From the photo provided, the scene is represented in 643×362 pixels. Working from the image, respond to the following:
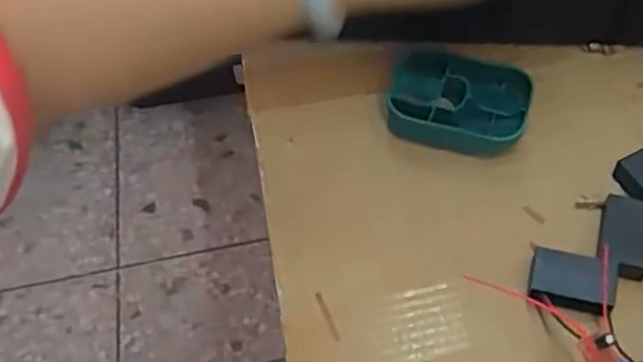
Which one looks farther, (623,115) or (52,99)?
(623,115)

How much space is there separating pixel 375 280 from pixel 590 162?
16.5 centimetres

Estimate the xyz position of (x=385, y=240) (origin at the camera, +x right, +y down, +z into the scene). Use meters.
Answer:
(0.040, 0.037, 0.423)

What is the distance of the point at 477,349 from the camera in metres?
0.376

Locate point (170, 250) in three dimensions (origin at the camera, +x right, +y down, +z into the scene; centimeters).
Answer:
(-27.4, 12.9, 131.2)

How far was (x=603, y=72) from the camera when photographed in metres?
0.483

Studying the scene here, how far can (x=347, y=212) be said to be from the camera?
439 millimetres

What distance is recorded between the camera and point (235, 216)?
1348 mm

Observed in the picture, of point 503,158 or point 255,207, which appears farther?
point 255,207

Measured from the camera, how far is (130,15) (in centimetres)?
36.3

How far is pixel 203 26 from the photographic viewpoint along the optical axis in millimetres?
369

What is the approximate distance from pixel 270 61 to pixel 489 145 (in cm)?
17.6

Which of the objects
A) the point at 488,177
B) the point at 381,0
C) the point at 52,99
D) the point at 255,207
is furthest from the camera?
the point at 255,207

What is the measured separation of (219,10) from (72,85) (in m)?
0.090

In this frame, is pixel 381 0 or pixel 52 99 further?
pixel 52 99

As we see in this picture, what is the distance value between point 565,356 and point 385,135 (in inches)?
7.32

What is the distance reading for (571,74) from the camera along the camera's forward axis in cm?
48.2

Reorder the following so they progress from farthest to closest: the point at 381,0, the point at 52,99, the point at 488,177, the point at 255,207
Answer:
the point at 255,207
the point at 488,177
the point at 52,99
the point at 381,0

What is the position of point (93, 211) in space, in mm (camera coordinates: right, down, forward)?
(-428, 59, 1377)

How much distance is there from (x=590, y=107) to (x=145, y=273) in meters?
0.996

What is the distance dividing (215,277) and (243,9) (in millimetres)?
955

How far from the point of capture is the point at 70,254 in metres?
1.328

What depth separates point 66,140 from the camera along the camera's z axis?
1.505 m
